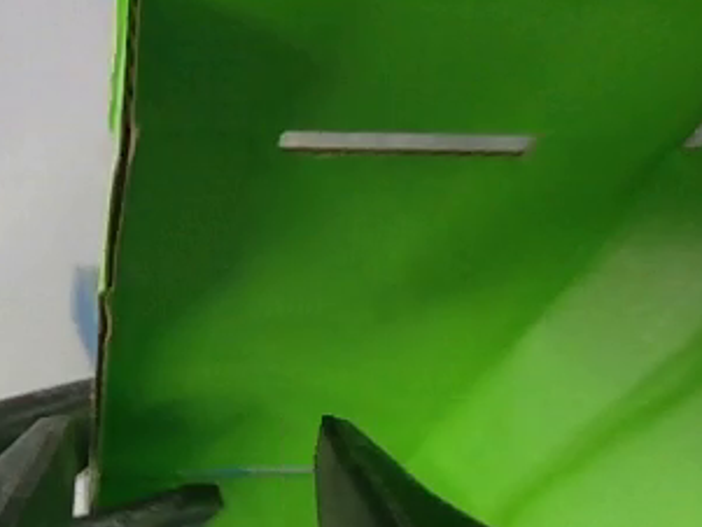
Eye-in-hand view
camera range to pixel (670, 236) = 17.3cm
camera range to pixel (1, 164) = 64.8cm
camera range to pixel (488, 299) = 18.6cm
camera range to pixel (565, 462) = 19.7cm
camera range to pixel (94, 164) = 67.5cm
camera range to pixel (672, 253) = 17.3cm
